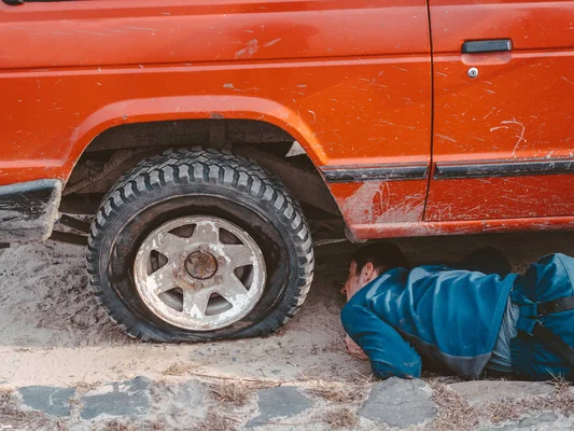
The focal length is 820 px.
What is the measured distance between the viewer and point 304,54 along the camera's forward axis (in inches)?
124

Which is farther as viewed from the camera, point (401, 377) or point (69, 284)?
point (69, 284)

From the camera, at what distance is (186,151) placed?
3.50m

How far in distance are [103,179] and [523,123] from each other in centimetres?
186

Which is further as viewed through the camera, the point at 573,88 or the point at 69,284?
the point at 69,284

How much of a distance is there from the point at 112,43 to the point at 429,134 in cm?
130

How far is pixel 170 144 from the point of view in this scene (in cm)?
361

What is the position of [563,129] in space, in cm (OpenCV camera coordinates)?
(112, -35, 330)

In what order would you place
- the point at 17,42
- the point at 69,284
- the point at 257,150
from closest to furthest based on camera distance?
1. the point at 17,42
2. the point at 257,150
3. the point at 69,284

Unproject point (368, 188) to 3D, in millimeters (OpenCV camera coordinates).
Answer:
(341, -114, 3406)

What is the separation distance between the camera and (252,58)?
3.16 metres

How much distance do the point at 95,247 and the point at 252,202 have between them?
2.33 ft

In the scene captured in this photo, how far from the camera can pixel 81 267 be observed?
4503 millimetres

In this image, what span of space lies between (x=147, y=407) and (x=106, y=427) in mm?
190

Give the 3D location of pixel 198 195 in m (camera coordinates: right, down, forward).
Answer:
(-0.37, -0.08, 3.43)

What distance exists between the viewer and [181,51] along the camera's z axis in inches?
124

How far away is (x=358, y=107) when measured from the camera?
10.6 ft

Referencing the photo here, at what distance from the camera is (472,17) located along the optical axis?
3.14m

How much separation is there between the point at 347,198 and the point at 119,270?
3.42ft

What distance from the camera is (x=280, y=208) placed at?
11.4 ft

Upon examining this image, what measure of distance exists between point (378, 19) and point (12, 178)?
5.21 ft

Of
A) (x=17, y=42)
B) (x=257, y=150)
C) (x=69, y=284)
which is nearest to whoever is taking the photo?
(x=17, y=42)

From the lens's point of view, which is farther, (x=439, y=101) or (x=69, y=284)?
(x=69, y=284)
